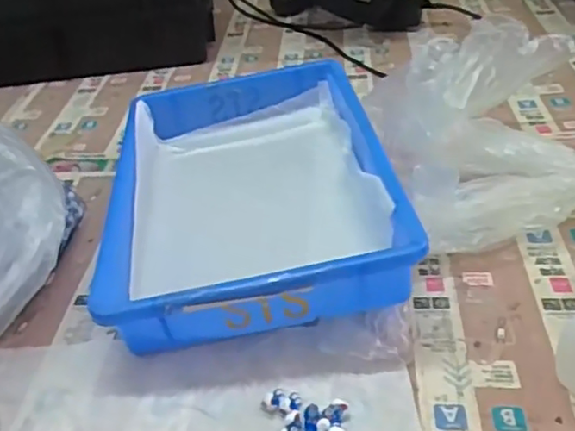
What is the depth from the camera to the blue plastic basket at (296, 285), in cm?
60.5
